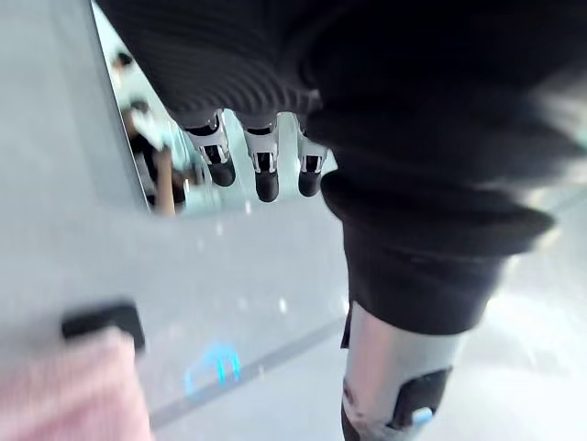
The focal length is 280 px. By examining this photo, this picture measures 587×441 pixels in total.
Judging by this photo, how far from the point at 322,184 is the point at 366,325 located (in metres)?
0.040

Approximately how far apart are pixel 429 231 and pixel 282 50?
45mm

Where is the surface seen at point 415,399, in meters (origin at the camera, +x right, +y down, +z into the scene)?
(0.035, 0.052, 0.085)

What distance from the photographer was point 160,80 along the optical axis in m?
0.076

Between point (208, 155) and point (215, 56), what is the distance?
0.097 meters

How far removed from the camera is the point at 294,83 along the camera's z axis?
61 mm

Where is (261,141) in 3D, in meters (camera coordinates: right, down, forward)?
(-0.022, -0.048, 0.152)

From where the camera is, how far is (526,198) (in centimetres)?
4.9

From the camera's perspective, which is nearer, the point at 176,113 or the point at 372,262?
the point at 372,262

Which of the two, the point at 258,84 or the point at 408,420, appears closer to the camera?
the point at 258,84

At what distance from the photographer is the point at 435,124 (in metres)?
0.044

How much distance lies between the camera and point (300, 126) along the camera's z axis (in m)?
0.086

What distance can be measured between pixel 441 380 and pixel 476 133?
6.8 centimetres

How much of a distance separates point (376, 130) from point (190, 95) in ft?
0.189

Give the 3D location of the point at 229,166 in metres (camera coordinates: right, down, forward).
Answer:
(-0.045, -0.039, 0.172)

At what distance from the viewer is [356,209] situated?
0.197 feet

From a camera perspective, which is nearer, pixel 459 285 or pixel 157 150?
pixel 459 285

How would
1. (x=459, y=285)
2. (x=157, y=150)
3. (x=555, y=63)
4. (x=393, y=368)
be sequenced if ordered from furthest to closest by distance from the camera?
(x=157, y=150) > (x=393, y=368) > (x=459, y=285) > (x=555, y=63)

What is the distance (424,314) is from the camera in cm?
6.3

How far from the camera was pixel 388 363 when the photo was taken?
0.078m

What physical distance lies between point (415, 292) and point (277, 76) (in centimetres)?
5.7

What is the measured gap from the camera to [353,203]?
61 mm

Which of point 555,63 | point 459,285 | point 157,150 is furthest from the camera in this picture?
point 157,150
